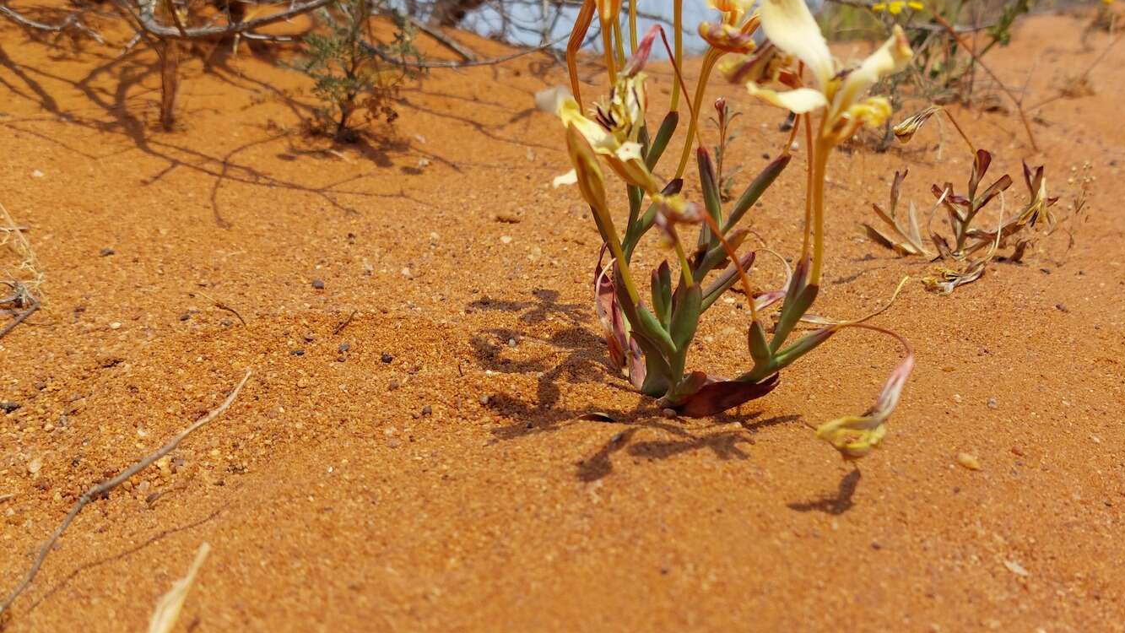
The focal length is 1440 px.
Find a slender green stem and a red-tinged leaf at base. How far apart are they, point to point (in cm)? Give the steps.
Slender green stem: pixel (819, 208), depth ~ 31.0 cm
Red-tinged leaf at base: pixel (719, 394), depth ~ 35.5 cm
Gap across the image ~ 4.5 cm
Depth gap = 35.5 - 31.0 = 4.5 cm
Distance = sqrt(gap across the image**2 + depth gap**2) = sqrt(4.5**2 + 4.5**2) = 6.4 cm
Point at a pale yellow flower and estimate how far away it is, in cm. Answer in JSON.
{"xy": [826, 69], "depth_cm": 29.1}
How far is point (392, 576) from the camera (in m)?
0.301
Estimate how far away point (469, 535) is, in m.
0.312
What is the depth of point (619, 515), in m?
0.314
